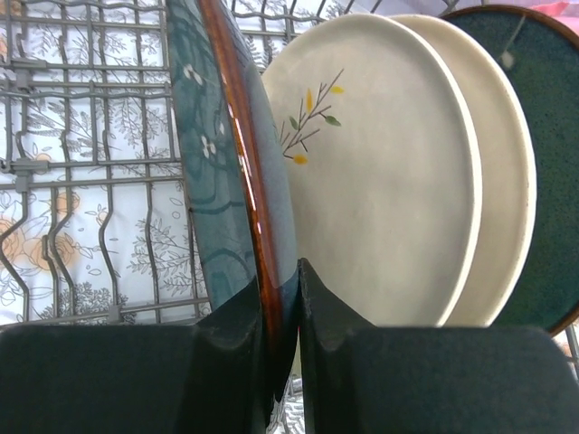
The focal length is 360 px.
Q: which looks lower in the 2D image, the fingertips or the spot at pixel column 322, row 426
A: the spot at pixel column 322, row 426
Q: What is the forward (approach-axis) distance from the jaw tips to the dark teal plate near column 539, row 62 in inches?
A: 3.3
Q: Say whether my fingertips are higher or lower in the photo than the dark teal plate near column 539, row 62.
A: lower
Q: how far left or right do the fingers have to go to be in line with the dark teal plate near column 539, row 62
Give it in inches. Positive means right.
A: 4.7
